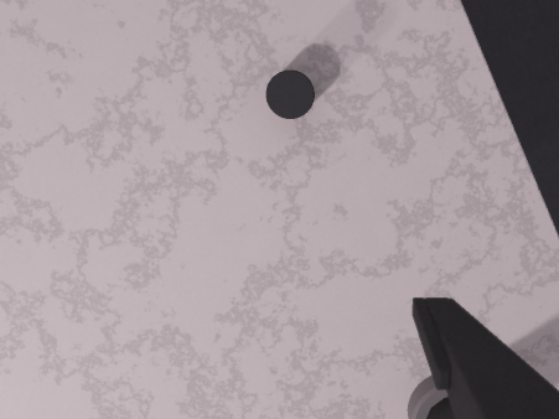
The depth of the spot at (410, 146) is 16 inches.
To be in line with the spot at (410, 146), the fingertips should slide 5 inches right.
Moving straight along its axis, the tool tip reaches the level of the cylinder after 11 inches.
